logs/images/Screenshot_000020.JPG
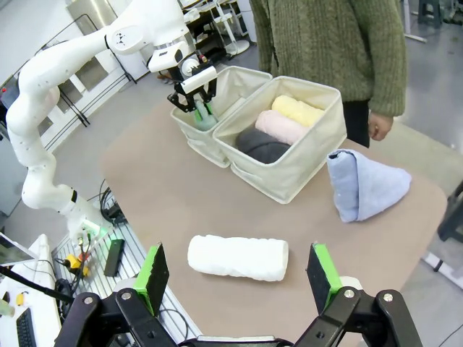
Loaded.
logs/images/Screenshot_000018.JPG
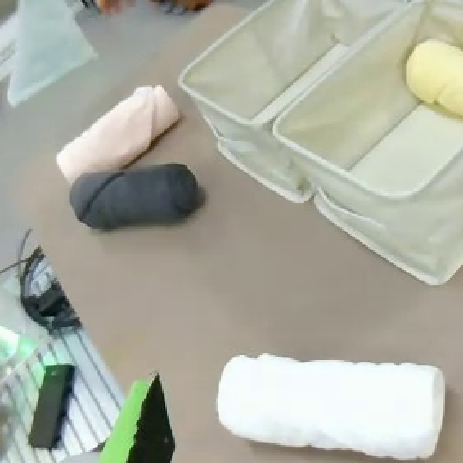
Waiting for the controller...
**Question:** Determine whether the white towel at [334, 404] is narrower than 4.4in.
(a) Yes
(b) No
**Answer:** a

